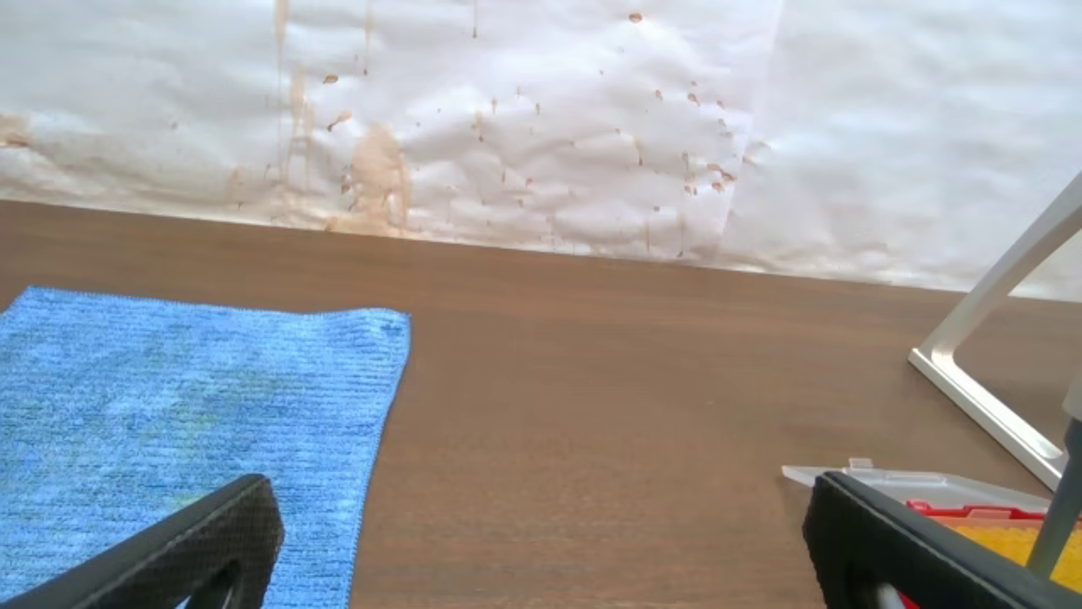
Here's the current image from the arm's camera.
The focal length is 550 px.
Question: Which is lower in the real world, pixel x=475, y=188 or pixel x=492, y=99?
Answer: pixel x=475, y=188

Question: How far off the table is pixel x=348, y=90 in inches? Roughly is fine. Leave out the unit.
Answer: 6

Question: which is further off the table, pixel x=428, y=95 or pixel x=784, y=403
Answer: pixel x=428, y=95

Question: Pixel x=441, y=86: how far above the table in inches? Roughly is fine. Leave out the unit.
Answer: 6

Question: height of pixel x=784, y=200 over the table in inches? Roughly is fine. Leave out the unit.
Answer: 3

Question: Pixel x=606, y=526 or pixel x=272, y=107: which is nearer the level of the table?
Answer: pixel x=606, y=526

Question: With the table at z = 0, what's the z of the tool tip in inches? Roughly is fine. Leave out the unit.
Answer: 7

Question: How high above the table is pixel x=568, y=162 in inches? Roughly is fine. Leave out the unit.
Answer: 4

